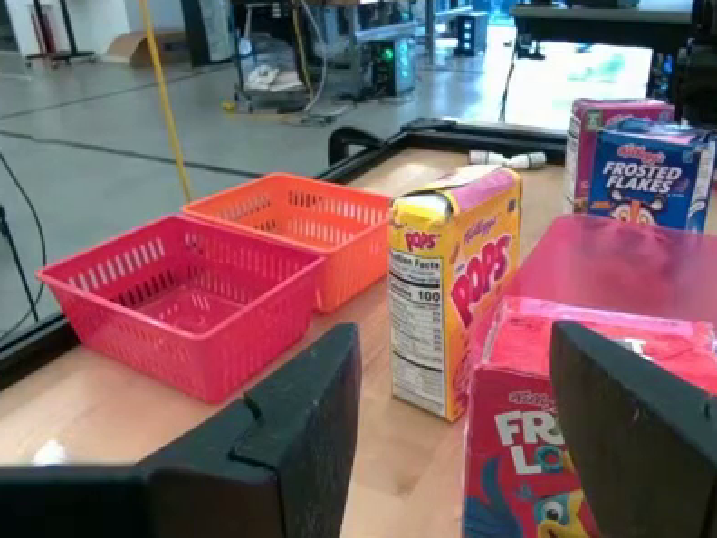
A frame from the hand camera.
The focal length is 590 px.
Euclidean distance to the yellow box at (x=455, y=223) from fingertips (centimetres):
17.0
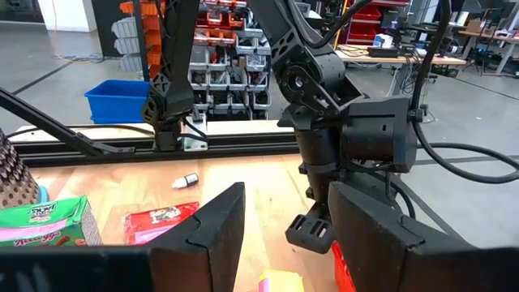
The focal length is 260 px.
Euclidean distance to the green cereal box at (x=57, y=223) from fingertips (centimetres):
25.4
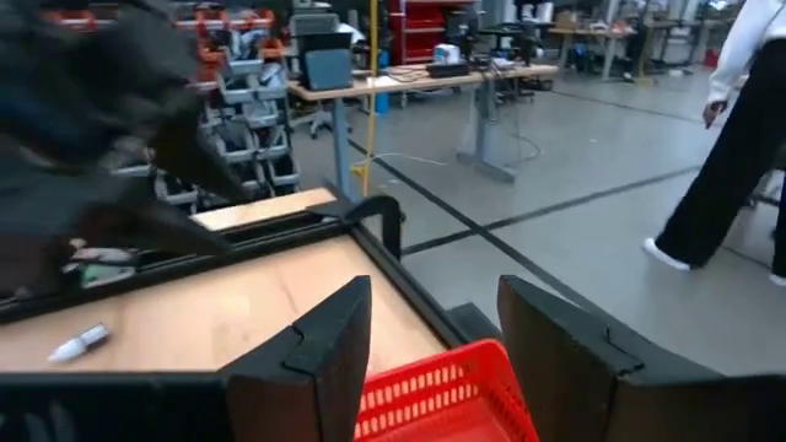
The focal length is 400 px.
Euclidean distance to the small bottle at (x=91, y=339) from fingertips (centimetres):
43.4
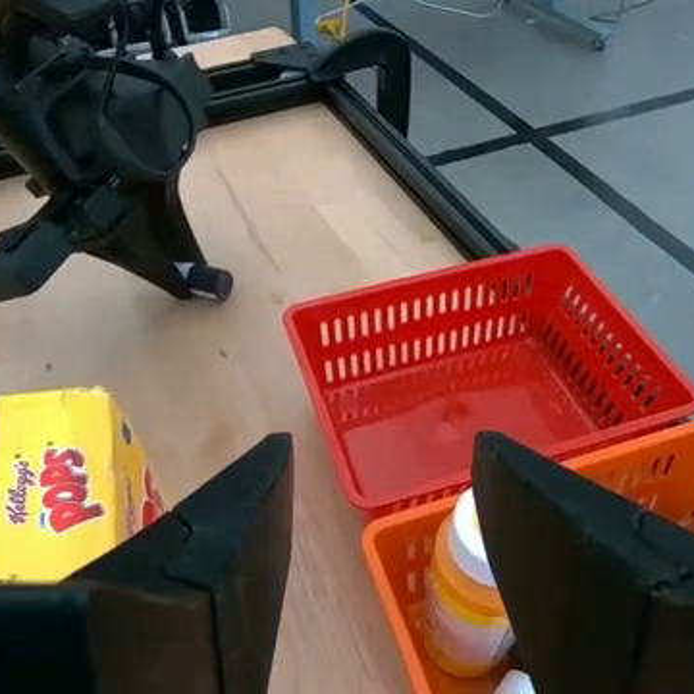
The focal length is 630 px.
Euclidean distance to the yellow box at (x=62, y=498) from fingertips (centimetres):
9.2
